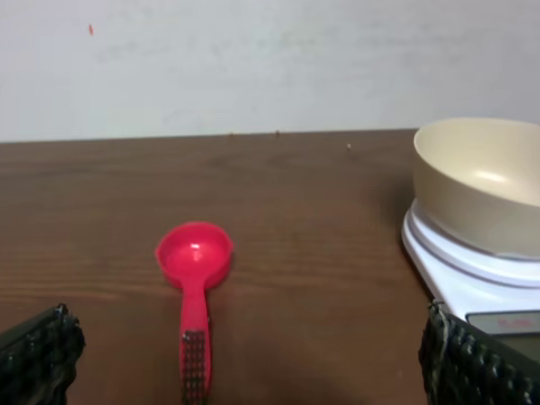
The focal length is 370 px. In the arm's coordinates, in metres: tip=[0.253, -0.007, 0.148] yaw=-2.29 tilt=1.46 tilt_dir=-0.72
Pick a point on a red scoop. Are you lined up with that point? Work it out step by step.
Red scoop: at (195, 249)
Where the gripper would land if it went straight down: below the picture
Error right in the picture: about -0.057 m
Error up in the picture: about 0.200 m
Picture right, in the arm's axes = (cos(yaw), sin(yaw)) = (cos(-2.29), sin(-2.29)) = (-0.659, -0.752)
Picture up, in the arm's axes = (-sin(yaw), cos(yaw)) = (0.752, -0.659)
Move = error right * picture right + error up * picture up = -0.057 * (-0.659, -0.752) + 0.200 * (0.752, -0.659) = (0.188, -0.089) m
New position = tip + move = (0.253, -0.007) + (0.188, -0.089) = (0.441, -0.096) m
Distance to move = sqrt(0.188^2 + (-0.089)^2) = 0.208 m
Lined up (within 0.02 m)? 0.208 >= 0.02, so no
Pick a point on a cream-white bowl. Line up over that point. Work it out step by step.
Cream-white bowl: at (512, 176)
Where the gripper would land if it went straight down: below the picture
Error right in the picture: about 0.261 m
Error up in the picture: about 0.265 m
Picture right, in the arm's axes = (cos(yaw), sin(yaw)) = (cos(-2.29), sin(-2.29)) = (-0.659, -0.752)
Picture up, in the arm's axes = (-sin(yaw), cos(yaw)) = (0.752, -0.659)
Move = error right * picture right + error up * picture up = 0.261 * (-0.659, -0.752) + 0.265 * (0.752, -0.659) = (0.027, -0.371) m
New position = tip + move = (0.253, -0.007) + (0.027, -0.371) = (0.280, -0.378) m
Distance to move = sqrt(0.027^2 + (-0.371)^2) = 0.372 m
Lined up already (within 0.02 m)? 0.372 >= 0.02, so no
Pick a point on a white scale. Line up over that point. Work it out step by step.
White scale: at (537, 303)
Where the gripper would land if it went straight down: below the picture
Error right in the picture: about 0.212 m
Error up in the picture: about 0.130 m
Picture right, in the arm's axes = (cos(yaw), sin(yaw)) = (cos(-2.29), sin(-2.29)) = (-0.659, -0.752)
Picture up, in the arm's axes = (-sin(yaw), cos(yaw)) = (0.752, -0.659)
Move = error right * picture right + error up * picture up = 0.212 * (-0.659, -0.752) + 0.130 * (0.752, -0.659) = (-0.042, -0.245) m
New position = tip + move = (0.253, -0.007) + (-0.042, -0.245) = (0.211, -0.252) m
Distance to move = sqrt((-0.042)^2 + (-0.245)^2) = 0.249 m
Lined up already (within 0.02 m)? 0.249 >= 0.02, so no
